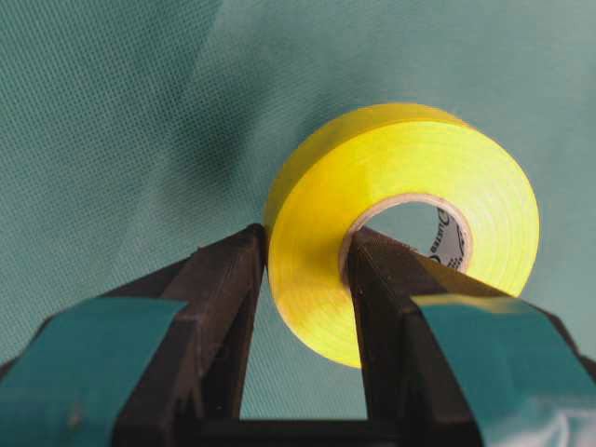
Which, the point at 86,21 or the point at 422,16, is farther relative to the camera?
the point at 422,16

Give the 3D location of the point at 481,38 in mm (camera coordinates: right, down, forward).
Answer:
(64, -60, 196)

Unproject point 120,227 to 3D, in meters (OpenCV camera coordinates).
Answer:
(-0.054, 0.003, 0.193)

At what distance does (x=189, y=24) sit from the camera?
6.87 inches

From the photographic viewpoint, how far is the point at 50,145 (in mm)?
179

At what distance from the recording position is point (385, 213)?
0.686 feet

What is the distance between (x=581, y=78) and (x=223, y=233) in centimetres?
13.8

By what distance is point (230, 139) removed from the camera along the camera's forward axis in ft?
0.624

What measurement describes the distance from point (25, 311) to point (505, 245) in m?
0.151

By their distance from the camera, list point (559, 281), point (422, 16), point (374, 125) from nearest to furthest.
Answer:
point (374, 125) < point (422, 16) < point (559, 281)

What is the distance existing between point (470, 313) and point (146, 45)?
0.426 ft

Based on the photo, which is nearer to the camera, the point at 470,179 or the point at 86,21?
the point at 470,179

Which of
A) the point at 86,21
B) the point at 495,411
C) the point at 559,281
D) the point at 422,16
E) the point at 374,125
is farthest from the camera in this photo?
the point at 559,281

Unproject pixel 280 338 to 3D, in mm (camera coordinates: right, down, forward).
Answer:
(-3, 44, 221)

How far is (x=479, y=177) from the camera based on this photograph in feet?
0.441

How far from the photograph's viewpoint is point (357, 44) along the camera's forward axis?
18.8 cm

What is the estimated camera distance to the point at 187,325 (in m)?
0.084

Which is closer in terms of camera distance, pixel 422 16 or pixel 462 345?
pixel 462 345

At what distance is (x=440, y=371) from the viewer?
75mm

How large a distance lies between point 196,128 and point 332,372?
11.0 cm

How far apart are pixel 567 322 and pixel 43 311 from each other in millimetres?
206

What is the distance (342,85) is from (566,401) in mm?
141

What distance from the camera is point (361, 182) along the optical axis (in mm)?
135
